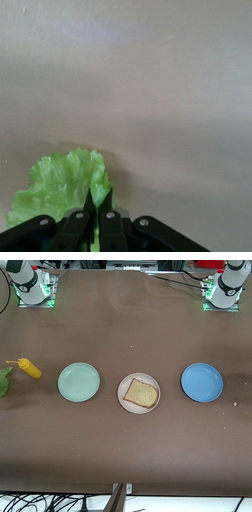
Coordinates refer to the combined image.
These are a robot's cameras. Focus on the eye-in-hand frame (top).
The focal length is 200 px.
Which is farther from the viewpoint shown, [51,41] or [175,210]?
[175,210]

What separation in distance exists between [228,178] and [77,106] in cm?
14.4

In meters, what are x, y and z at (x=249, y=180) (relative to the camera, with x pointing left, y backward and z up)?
(-0.106, -0.179, -0.047)

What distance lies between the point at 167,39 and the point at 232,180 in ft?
0.431

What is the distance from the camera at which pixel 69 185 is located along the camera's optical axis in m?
0.166

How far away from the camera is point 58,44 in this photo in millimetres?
160

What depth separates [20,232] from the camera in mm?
98

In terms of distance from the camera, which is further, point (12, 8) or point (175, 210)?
point (175, 210)

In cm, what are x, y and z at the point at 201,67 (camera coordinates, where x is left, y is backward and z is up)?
(-5.8, -16.0, 4.6)

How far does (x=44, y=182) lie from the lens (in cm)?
16.9

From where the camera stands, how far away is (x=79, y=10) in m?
0.153

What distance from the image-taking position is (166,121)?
171 mm

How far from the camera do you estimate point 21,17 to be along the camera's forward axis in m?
0.156

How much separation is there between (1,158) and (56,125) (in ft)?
0.219

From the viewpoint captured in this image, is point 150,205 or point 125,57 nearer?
point 125,57

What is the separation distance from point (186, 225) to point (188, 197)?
0.030 m

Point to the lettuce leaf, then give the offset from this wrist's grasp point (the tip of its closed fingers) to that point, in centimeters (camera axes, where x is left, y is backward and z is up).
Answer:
(65, 183), offset (3.0, -0.3, 1.2)

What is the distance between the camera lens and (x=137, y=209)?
191 mm
